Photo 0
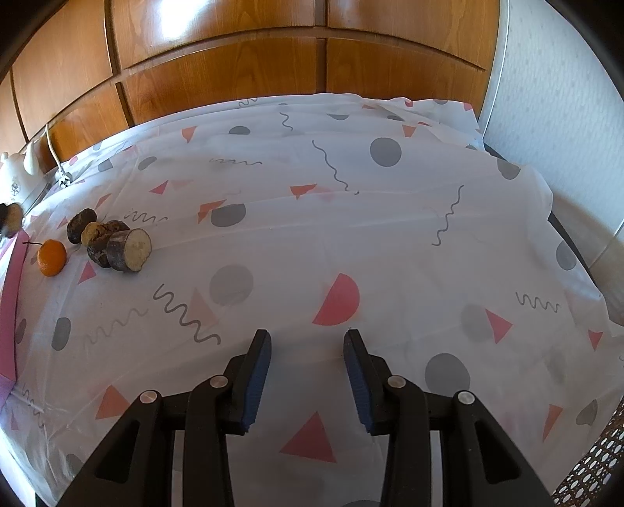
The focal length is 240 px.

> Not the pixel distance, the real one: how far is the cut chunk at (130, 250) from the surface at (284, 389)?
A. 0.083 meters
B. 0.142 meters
B
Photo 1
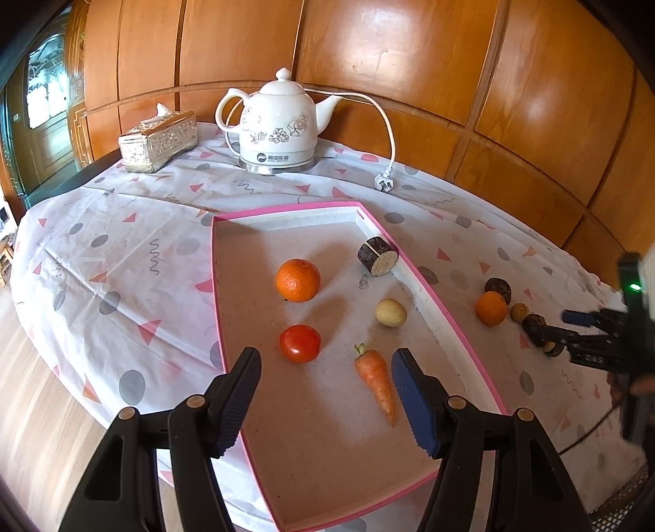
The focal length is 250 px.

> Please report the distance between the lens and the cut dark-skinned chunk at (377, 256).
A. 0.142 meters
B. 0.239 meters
B
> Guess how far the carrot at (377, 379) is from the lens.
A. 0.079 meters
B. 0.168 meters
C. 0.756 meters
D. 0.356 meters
B
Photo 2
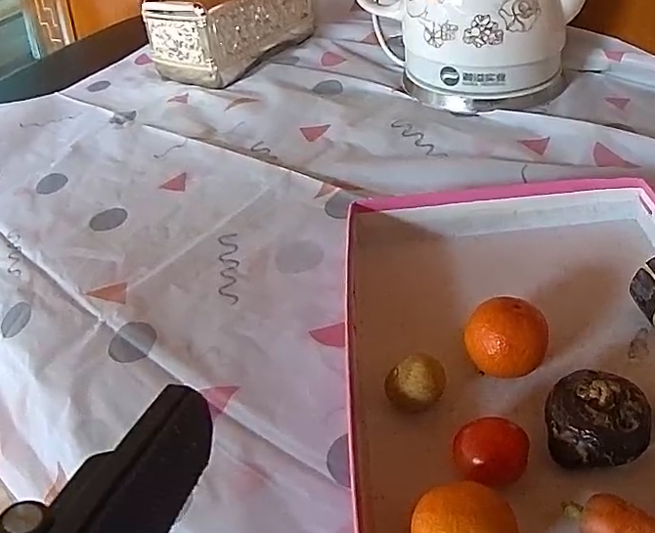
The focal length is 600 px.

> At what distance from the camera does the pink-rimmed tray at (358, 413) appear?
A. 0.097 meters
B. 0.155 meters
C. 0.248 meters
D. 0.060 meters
C
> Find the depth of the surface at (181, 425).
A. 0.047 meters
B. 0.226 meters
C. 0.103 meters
C
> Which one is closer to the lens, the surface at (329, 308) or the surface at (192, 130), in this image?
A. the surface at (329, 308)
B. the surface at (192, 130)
A
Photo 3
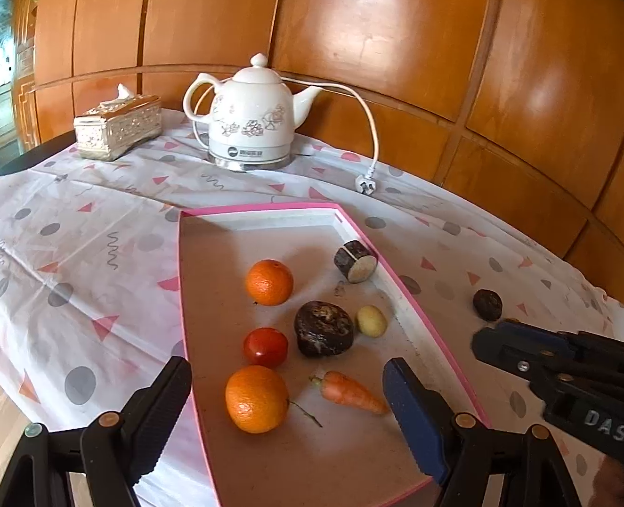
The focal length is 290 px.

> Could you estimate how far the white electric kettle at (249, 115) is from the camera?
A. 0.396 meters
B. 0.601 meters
A
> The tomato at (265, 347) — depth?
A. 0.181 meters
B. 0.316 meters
A
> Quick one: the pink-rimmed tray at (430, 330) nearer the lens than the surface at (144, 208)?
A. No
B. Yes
B
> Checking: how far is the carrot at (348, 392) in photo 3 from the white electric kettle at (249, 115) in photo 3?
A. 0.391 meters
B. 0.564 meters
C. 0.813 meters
A
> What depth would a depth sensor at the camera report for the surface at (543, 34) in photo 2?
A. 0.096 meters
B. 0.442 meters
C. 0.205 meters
B
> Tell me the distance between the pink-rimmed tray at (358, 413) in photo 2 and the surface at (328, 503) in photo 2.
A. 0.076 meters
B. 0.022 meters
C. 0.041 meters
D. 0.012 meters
C
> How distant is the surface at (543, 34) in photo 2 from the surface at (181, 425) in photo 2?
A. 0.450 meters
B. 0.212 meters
A
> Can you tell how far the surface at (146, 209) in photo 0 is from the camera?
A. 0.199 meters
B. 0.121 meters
A
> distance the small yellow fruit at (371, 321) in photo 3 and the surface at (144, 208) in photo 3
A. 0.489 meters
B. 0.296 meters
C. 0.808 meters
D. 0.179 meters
B
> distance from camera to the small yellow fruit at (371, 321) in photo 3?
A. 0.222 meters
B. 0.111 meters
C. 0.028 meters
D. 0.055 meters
A
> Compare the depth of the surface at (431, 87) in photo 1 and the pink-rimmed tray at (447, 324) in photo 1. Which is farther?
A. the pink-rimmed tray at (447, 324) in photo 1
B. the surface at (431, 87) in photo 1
B
